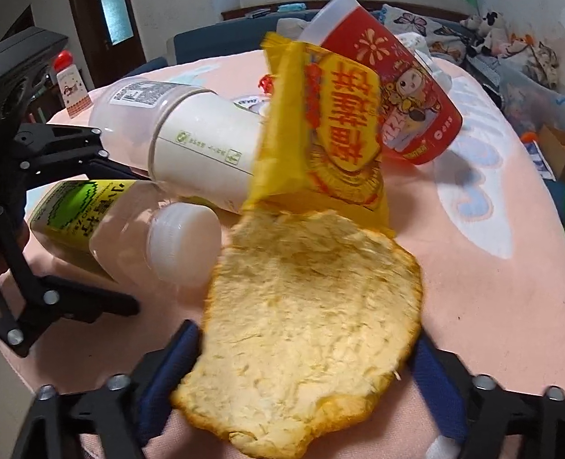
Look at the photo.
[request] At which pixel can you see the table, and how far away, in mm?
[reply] (496, 281), 118 mm
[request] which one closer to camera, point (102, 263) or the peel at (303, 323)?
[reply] the peel at (303, 323)
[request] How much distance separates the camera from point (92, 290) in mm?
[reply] about 115 mm
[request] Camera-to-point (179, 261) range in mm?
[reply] about 117 mm
